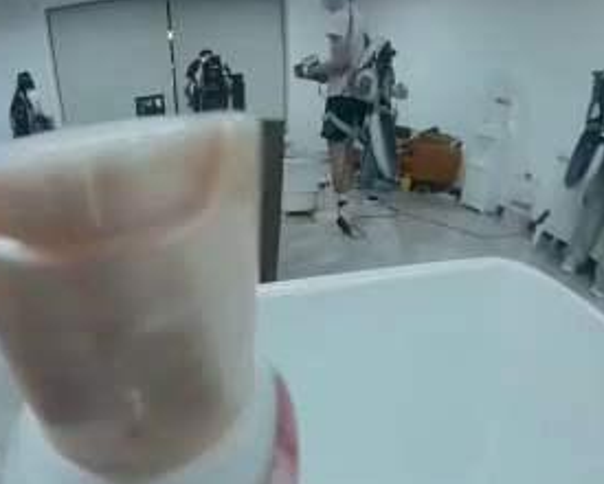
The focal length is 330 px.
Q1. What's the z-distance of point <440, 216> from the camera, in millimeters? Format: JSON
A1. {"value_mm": 3216}

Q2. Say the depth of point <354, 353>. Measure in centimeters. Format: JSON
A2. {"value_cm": 51}

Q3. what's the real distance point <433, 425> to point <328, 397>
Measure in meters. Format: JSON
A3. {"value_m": 0.25}

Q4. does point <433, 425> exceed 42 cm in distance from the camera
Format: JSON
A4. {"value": true}

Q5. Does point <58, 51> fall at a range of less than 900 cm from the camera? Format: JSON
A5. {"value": true}

